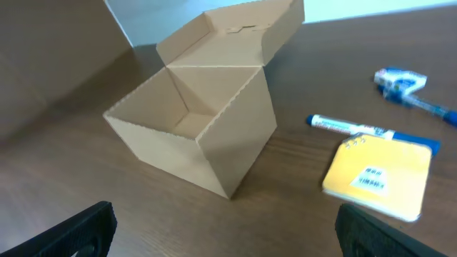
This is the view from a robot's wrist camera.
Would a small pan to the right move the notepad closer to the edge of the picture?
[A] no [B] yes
[A]

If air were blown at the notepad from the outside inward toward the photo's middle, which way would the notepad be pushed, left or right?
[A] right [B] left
[B]

